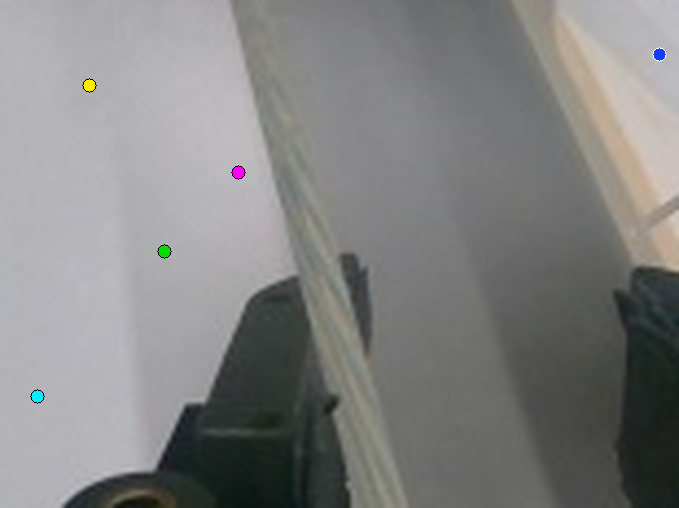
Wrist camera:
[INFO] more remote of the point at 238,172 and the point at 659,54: the point at 659,54
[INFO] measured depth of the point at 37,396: 26.7 centimeters
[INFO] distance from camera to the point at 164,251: 30.4 centimeters
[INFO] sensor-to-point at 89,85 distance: 33.7 centimeters
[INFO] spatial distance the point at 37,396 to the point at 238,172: 10.4 centimeters
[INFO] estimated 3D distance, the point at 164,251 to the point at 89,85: 7.3 centimeters
